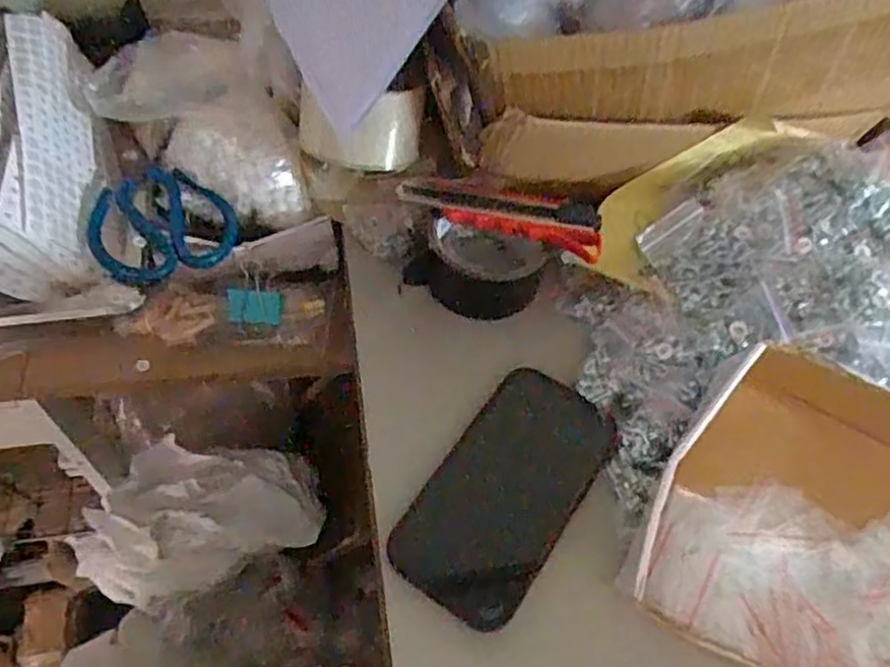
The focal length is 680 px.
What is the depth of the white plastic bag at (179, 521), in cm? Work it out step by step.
Edge pixels: (75, 572), (314, 472)
Physical span across the view ≈ 27.4 cm
Span in the image = √((314 − 75)² + (572 − 472)²) = 259 px
Depth = focal length × physical span / span in the image = 680 × 27.4 / 259 = 71.9 cm
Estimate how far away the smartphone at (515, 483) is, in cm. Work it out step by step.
Edge pixels: (582, 395), (434, 602)
Physical span across the view ≈ 15.5 cm
Span in the image = √((582 − 434)² + (602 − 395)²) = 254 px
Depth = focal length × physical span / span in the image = 680 × 15.5 / 254 = 41.5 cm
